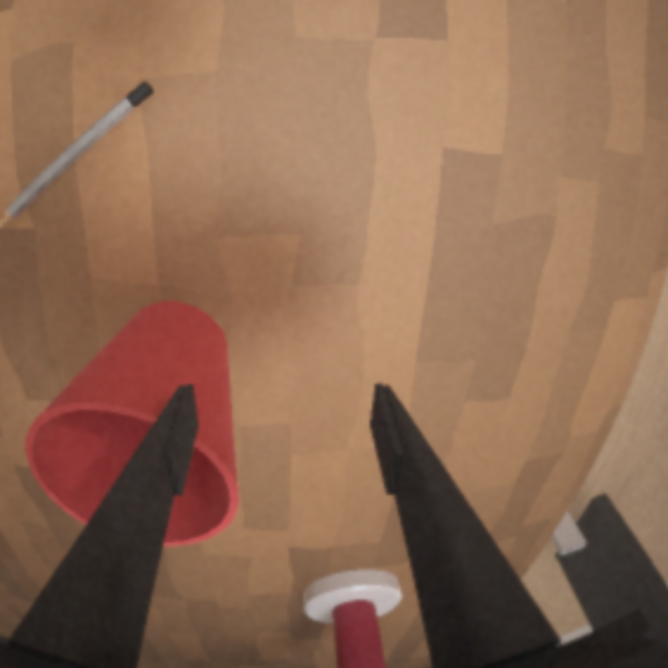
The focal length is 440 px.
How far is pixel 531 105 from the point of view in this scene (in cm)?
18.5

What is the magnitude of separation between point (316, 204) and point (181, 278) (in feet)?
0.25

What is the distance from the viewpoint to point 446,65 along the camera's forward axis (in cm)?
17.1

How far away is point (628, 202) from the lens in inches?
8.68

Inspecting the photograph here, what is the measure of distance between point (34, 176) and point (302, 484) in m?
0.25

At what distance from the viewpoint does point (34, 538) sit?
324 millimetres

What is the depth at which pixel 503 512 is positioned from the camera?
35.2cm

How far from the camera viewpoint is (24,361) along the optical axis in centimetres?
22.4

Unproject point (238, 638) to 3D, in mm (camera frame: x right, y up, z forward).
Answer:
(-98, -379, 446)

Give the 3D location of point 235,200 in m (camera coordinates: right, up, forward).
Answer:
(-0.045, 0.061, 0.191)

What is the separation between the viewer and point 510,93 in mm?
181

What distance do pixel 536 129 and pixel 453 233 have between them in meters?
0.07

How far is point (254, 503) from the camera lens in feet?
0.98

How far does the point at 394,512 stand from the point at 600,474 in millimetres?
2096
